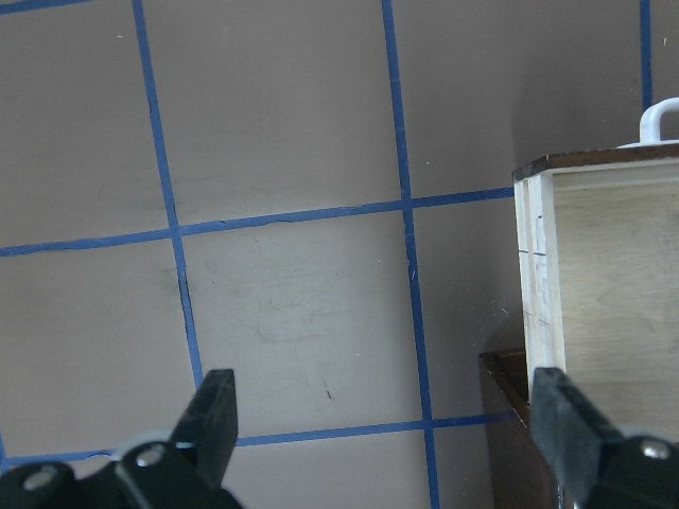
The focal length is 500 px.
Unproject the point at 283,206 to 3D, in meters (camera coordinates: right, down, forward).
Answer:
(-0.065, -0.048, 0.501)

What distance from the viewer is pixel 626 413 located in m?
0.39

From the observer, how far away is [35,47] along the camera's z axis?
0.49 metres

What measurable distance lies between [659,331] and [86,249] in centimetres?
53.3

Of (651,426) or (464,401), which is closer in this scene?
(651,426)

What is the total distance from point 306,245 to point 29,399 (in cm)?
35.1

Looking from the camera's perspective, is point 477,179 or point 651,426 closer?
point 651,426

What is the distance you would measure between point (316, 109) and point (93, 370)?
36.4 cm

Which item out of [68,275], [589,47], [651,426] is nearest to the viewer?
[651,426]

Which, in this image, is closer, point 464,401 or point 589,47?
point 589,47

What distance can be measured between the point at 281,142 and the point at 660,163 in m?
0.32

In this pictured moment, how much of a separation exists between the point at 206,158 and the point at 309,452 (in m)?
0.33

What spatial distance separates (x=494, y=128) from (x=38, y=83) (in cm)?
45.4

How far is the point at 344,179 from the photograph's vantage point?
1.627ft

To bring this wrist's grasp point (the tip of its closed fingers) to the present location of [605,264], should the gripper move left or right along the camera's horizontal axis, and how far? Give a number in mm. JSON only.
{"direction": "right", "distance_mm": 188}

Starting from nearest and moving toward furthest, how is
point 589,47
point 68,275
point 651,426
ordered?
point 651,426
point 589,47
point 68,275

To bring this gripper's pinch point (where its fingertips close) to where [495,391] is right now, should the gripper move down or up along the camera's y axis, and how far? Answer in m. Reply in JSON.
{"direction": "down", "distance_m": 0.088}

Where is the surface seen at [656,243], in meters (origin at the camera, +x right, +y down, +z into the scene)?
(0.237, -0.008, 0.380)

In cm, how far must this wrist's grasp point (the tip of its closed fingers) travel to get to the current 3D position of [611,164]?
24.6

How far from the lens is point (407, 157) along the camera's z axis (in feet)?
1.61

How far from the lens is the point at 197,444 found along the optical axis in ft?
0.36

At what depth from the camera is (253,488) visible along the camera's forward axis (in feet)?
1.79

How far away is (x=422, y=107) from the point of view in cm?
48.4

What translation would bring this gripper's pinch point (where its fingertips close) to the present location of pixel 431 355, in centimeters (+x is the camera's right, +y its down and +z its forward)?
(7.6, 6.8, 35.9)

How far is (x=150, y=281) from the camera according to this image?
0.52 meters

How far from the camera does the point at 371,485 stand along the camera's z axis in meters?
0.54

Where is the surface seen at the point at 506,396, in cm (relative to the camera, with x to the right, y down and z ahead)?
(13.3, 11.9, 41.4)
